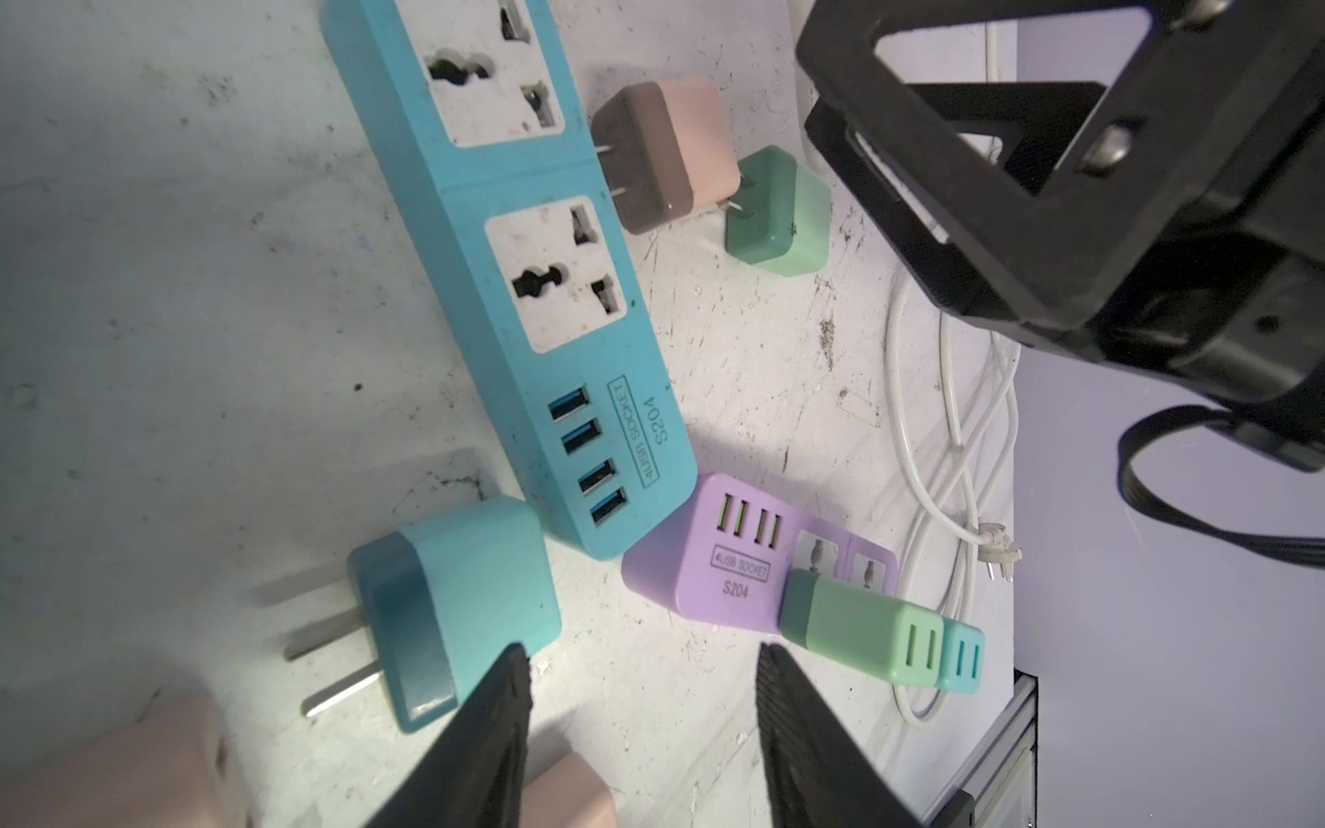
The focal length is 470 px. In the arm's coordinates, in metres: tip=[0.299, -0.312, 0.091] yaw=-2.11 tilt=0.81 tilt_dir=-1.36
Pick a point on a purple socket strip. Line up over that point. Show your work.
Purple socket strip: at (689, 573)
Where the gripper would land: (542, 607)
Gap right in the image ≈ 0.051 m
Gap up in the image ≈ 0.001 m
Image right, in the arm's axes = (cos(yaw), sin(yaw)) = (cos(-2.11), sin(-2.11)) = (-0.513, -0.858)
Image up, in the arm's axes = (-sin(yaw), cos(yaw)) = (0.858, -0.513)
Move = gap right × image right + gap up × image up = 0.051 × (-0.513, -0.858) + 0.001 × (0.858, -0.513) = (-0.025, -0.044) m
New position = tip + move = (0.299, -0.312) + (-0.025, -0.044) = (0.274, -0.356) m
Length of the move = √((-0.025)² + (-0.044)²) = 0.051 m
Lined up before moving (within 0.02 m)? 0.051 ≥ 0.02, so no
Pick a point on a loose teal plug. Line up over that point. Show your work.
Loose teal plug: at (459, 602)
Where the gripper would land: (542, 607)
Gap right in the image ≈ -0.024 m
Gap up in the image ≈ 0.007 m
Image right, in the arm's axes = (cos(yaw), sin(yaw)) = (cos(-2.11), sin(-2.11)) = (-0.513, -0.858)
Image up, in the arm's axes = (-sin(yaw), cos(yaw)) = (0.858, -0.513)
Move = gap right × image right + gap up × image up = -0.024 × (-0.513, -0.858) + 0.007 × (0.858, -0.513) = (0.018, 0.017) m
New position = tip + move = (0.299, -0.312) + (0.018, 0.017) = (0.317, -0.295) m
Length of the move = √(0.018² + 0.017²) = 0.025 m
Lined up before moving (within 0.02 m)? 0.025 ≥ 0.02, so no
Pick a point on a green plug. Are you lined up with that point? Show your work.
Green plug: at (860, 630)
Where the gripper would land: (542, 607)
Gap right in the image ≈ 0.101 m
Gap up in the image ≈ -0.019 m
Image right, in the arm's axes = (cos(yaw), sin(yaw)) = (cos(-2.11), sin(-2.11)) = (-0.513, -0.858)
Image up, in the arm's axes = (-sin(yaw), cos(yaw)) = (0.858, -0.513)
Move = gap right × image right + gap up × image up = 0.101 × (-0.513, -0.858) + (-0.019) × (0.858, -0.513) = (-0.068, -0.077) m
New position = tip + move = (0.299, -0.312) + (-0.068, -0.077) = (0.231, -0.389) m
Length of the move = √((-0.068)² + (-0.077)²) = 0.103 m
Lined up (within 0.02 m)? 0.103 ≥ 0.02, so no
